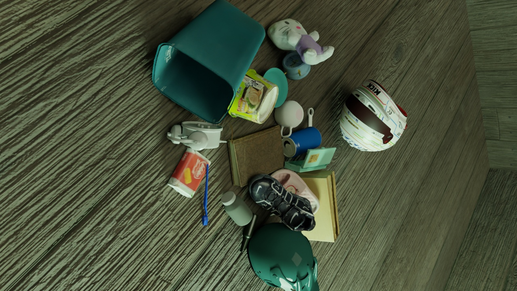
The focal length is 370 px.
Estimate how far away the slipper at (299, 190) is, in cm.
123.3
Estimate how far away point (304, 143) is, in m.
1.230
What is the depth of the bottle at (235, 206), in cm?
109.7
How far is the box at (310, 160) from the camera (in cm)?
126.4
